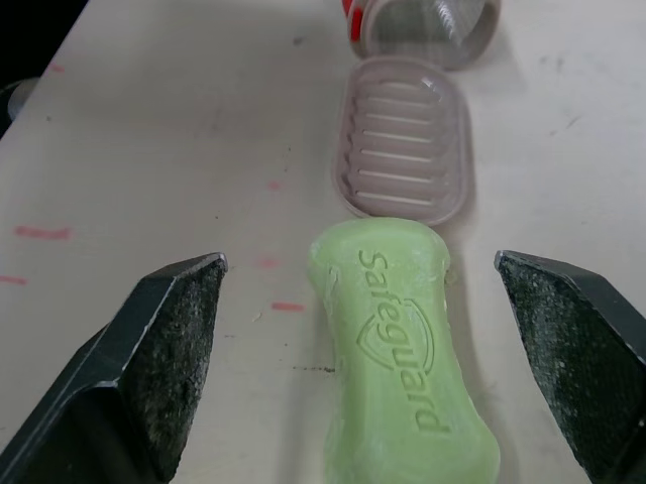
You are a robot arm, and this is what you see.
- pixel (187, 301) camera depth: 7.7 centimeters.
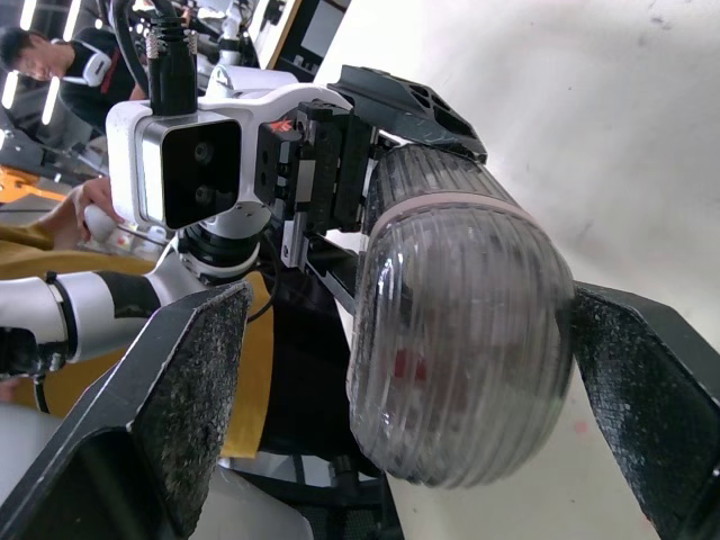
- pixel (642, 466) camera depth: 7.0 centimeters.
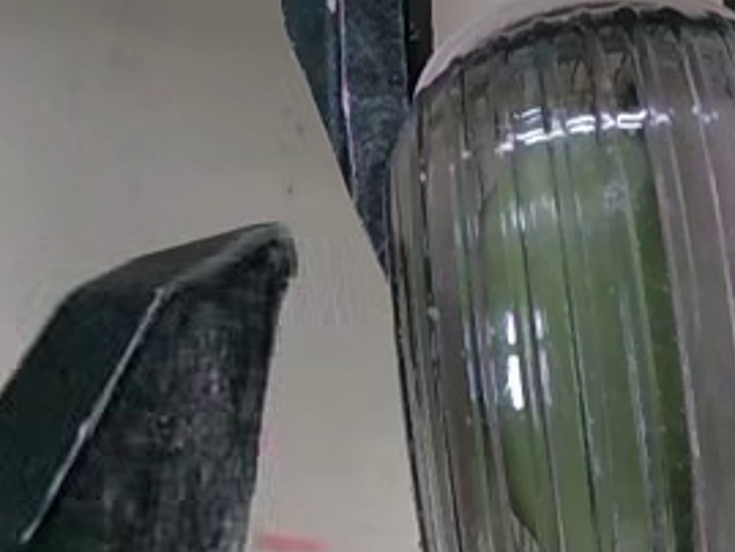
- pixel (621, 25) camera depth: 9.2 centimeters.
